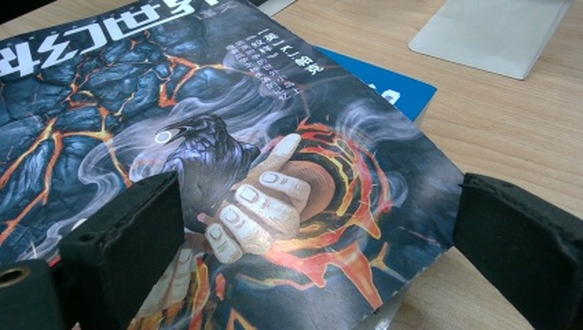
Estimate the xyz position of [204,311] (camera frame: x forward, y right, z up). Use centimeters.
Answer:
(7.5, -2.2, -3.7)

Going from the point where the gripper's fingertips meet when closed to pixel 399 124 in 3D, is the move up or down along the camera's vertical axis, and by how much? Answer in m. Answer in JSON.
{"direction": "up", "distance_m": 0.021}

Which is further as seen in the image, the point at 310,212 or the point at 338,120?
the point at 338,120

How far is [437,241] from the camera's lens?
3.30 inches

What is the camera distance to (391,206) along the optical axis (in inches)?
3.48

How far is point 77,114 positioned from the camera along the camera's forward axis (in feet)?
0.407

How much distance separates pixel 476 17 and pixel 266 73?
222mm

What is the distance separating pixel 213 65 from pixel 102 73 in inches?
2.09

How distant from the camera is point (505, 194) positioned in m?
0.069

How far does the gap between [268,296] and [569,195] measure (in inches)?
6.30

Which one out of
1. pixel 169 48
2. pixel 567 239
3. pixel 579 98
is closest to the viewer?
pixel 567 239

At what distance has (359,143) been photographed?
4.01 inches

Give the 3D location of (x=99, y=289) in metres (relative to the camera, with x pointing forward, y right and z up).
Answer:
(0.052, -0.034, -0.022)

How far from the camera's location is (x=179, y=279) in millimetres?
79

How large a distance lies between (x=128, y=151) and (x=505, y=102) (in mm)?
215

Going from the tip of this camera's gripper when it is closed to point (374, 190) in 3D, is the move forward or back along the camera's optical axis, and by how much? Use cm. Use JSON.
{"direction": "back", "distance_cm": 2.1}

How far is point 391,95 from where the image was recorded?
0.464 ft

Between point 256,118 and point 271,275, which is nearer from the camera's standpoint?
point 271,275

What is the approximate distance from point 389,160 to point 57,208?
0.357 ft

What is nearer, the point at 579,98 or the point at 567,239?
the point at 567,239

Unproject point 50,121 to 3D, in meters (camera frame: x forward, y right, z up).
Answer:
(0.122, -0.099, 0.018)

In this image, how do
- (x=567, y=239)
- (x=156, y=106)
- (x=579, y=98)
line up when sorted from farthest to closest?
(x=579, y=98)
(x=156, y=106)
(x=567, y=239)

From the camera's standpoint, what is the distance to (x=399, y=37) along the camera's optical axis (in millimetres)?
248

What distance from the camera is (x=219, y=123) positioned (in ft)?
0.375

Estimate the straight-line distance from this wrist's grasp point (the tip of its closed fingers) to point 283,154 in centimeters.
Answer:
1.9

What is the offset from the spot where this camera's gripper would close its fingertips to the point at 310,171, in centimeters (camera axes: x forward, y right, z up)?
(-1.6, -0.3, 0.4)

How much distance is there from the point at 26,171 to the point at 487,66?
0.267 meters
